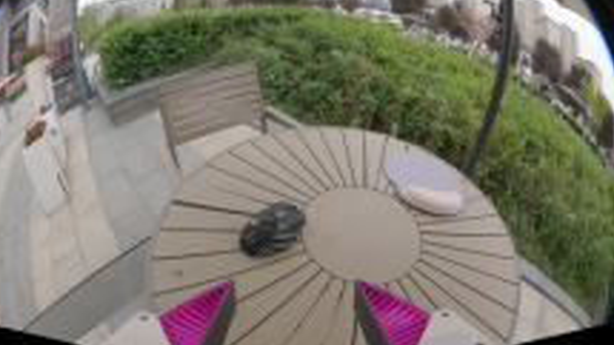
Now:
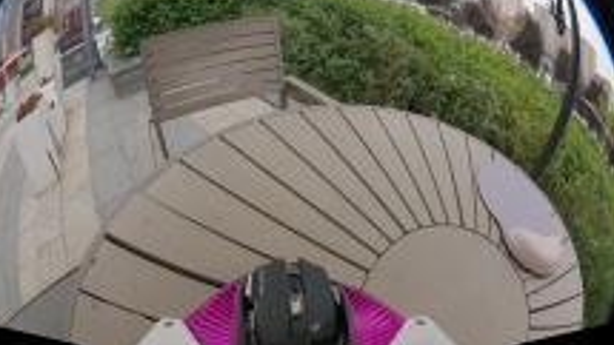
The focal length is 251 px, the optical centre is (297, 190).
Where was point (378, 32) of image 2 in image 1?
[343, 56]
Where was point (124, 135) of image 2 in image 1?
[126, 160]
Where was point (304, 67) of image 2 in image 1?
[281, 91]
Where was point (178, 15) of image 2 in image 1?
[165, 47]
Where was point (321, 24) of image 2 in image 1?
[294, 50]
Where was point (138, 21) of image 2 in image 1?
[129, 53]
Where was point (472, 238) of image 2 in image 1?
[371, 192]
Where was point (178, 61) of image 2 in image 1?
[184, 99]
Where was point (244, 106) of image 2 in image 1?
[230, 130]
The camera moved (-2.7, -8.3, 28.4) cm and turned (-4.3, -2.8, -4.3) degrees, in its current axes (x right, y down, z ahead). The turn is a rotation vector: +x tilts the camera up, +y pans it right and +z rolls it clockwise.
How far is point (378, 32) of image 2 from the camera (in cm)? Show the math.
Match in image 1: (343, 56)
Lens distortion: too large to triangulate
Depth by eye ≈ 160.2 cm
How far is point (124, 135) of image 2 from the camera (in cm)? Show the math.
Match in image 1: (126, 160)
Lens distortion: too large to triangulate
Depth by eye ≈ 163.8 cm
